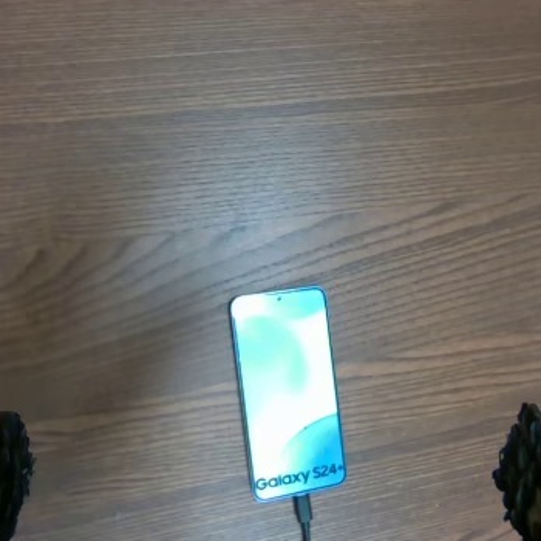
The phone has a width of 7 centimetres.
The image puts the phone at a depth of 39 centimetres.
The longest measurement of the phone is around 16 centimetres.
